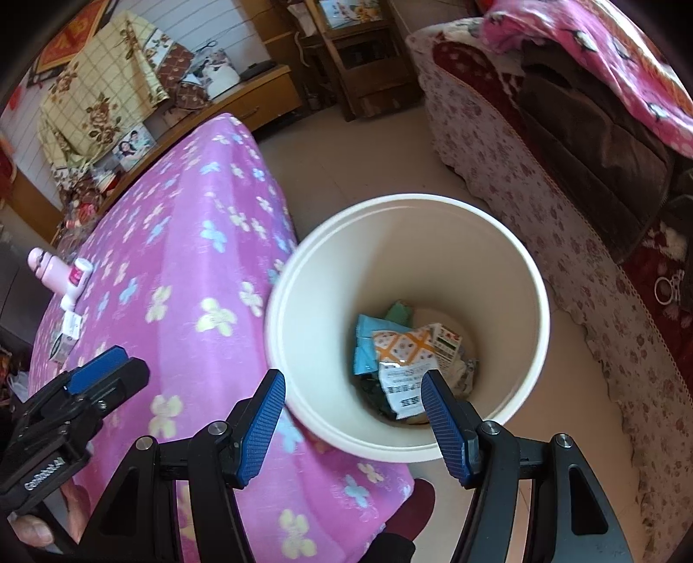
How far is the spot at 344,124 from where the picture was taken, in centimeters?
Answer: about 111.4 cm
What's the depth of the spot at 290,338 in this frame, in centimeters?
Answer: about 27.4 cm
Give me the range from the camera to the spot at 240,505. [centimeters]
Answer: about 11.1 cm
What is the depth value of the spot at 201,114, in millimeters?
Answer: about 901 mm
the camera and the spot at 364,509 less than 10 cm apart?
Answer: no
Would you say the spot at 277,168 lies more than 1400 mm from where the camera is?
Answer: no
